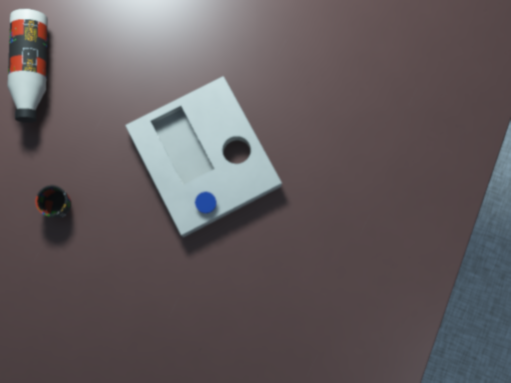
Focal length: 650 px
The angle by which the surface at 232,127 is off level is 0 degrees.
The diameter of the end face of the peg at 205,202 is 1.2 inches.
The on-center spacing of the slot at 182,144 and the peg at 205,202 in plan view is 3.7 inches.
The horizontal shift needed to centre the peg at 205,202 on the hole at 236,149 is 3.5 inches.
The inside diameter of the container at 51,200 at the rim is 1.6 inches.
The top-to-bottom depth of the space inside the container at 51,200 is 1.1 inches.
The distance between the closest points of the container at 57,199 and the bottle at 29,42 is 4.1 inches.
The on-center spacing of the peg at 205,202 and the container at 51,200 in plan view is 8.6 inches.
